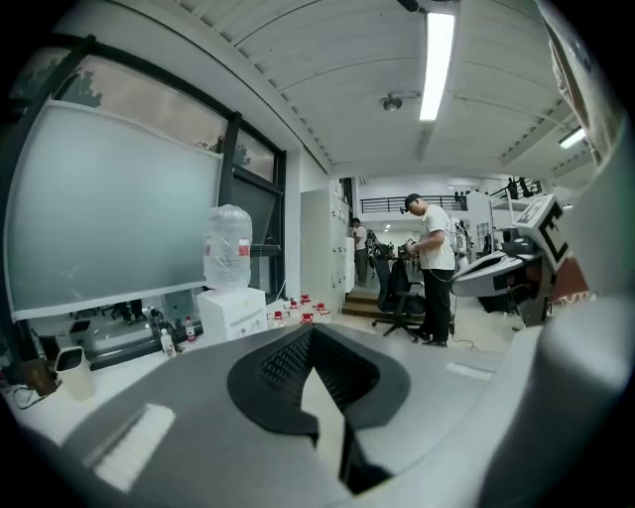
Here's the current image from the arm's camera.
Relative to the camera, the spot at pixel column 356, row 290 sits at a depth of 2956 millimetres.
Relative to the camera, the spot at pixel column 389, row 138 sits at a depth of 1920 millimetres.
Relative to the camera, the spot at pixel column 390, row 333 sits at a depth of 1601 millimetres.
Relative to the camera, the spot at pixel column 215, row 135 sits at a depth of 1057 millimetres.
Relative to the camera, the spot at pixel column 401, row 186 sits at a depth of 6680 millimetres.
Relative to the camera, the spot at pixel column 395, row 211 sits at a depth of 6899 millimetres.
